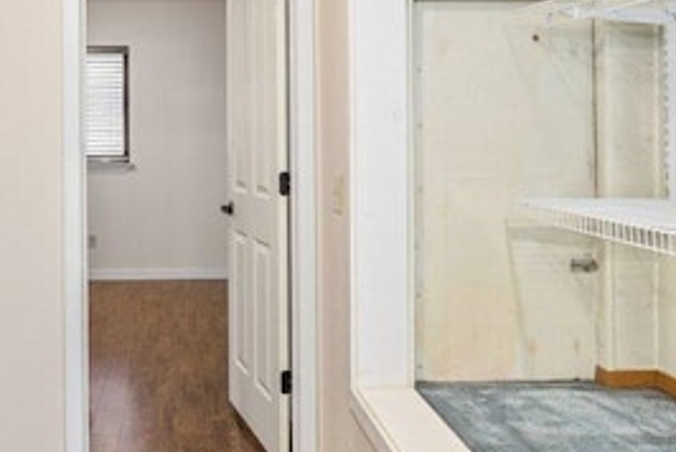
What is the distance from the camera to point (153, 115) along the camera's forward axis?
6654 millimetres

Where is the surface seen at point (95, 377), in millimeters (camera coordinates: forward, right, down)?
(4043, -1287, 792)

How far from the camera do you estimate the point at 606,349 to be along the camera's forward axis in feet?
7.63

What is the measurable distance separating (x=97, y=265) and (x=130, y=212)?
55 centimetres

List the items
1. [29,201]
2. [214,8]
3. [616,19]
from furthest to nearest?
[214,8] → [29,201] → [616,19]

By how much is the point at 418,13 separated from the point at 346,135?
401 mm

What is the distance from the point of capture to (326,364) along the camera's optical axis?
8.80 feet

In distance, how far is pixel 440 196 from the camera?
7.55 ft

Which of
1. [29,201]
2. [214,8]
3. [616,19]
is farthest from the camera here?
[214,8]

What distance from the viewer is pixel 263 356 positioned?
312 cm

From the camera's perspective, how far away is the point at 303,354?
2830 millimetres

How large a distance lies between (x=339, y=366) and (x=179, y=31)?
15.9ft

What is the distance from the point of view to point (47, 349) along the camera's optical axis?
8.61 feet

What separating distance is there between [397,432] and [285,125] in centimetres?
132

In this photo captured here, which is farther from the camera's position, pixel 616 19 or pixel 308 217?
pixel 308 217

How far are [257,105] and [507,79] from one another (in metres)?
1.13

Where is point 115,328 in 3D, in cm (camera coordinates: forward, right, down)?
(508, -148, 68)

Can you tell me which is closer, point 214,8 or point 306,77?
point 306,77

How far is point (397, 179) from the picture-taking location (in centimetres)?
215

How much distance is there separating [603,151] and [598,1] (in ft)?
1.41

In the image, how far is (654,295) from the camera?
2.30 m
